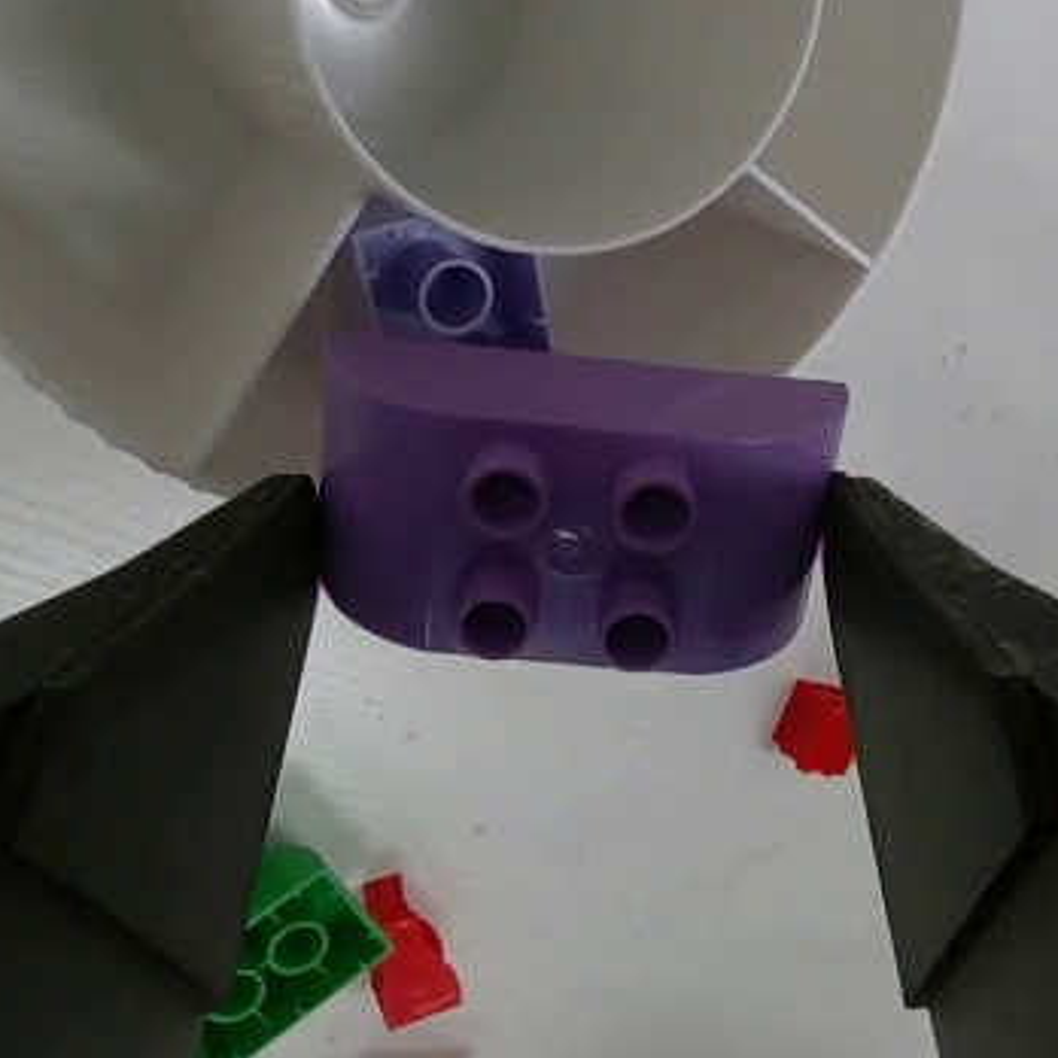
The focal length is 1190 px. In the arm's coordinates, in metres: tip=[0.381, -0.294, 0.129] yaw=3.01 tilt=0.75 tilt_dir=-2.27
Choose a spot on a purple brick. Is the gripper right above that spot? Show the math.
Purple brick: pixel (573, 509)
Spot straight below the gripper: (564, 502)
Error right in the image ≈ -0.006 m
Error up in the image ≈ 0.006 m
Image right, in the arm's axes = (cos(yaw), sin(yaw)) = (cos(3.01), sin(3.01)) = (-0.991, 0.131)
Image up, in the arm's axes = (-sin(yaw), cos(yaw)) = (-0.131, -0.991)
Move = error right · image right + error up · image up = -0.006 · (-0.991, 0.131) + 0.006 · (-0.131, -0.991) = (0.005, -0.007) m
New position = tip + move = (0.381, -0.294) + (0.005, -0.007) = (0.386, -0.301) m
Distance to move = √(0.005² + (-0.007)²) = 0.009 m
Lined up (within 0.02 m)? 0.009 < 0.02, so yes
